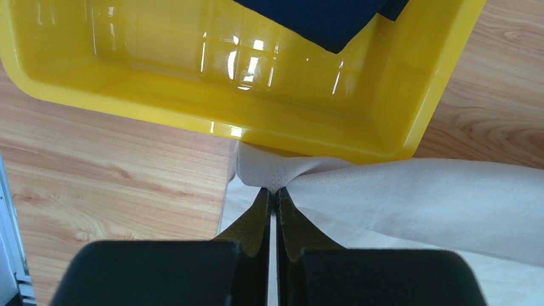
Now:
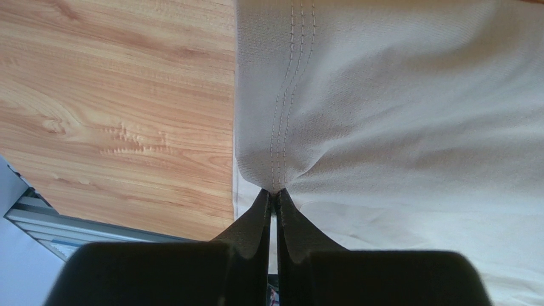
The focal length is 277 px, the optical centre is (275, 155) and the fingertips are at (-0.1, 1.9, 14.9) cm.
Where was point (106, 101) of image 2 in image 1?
[127, 219]
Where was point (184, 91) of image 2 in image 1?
[177, 213]
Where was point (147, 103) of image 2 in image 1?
[153, 220]
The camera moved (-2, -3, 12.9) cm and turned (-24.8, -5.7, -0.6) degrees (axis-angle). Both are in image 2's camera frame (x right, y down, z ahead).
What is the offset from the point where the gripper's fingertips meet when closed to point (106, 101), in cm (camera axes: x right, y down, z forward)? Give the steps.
In image 1: (127, 219)
Lens distortion: small
Without the rotation = (127, 219) rotated by (24.8, 5.7, 0.6) degrees = (161, 96)
Parallax in x = 161 - 106 = 55 px
Pixels from centre = 161 - 275 = -114 px
Depth = (focal length · move right - pixels from centre · move ahead) / parallax = (277 · (-2) - (-114) · 12.9) / 55 = (-554 - (-1470.6)) / 55 = 916.6 / 55 = 16.7 cm
Right of the camera = (x - centre x) · depth / focal length = (106 - 275) · 16.7 / 277 = -10.2 cm
Down from the camera = (y - centre y) · depth / focal length = (101 - 155) · 16.7 / 277 = -3.3 cm
Offset = (right, down, depth) - fingertips = (-10.2, -3.3, 16.7) - (-0.1, 1.9, 14.9) = (-10.1, -5.2, 1.8) cm
Would closing now pinch that exact spot? no
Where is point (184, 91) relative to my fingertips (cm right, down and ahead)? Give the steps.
In image 1: (177, 213)
Lens distortion: small, but the shift is too small to rely on once the turn is undone
Estimated depth ≈ 15.4 cm
Right of the camera = (x - centre x) · depth / focal length = (184 - 275) · 15.4 / 277 = -5.1 cm
Down from the camera = (y - centre y) · depth / focal length = (91 - 155) · 15.4 / 277 = -3.6 cm
Offset = (right, down, depth) - fingertips = (-5.1, -3.6, 15.4) - (-0.1, 1.9, 14.9) = (-5.0, -5.5, 0.5) cm
Would closing now pinch that exact spot? no
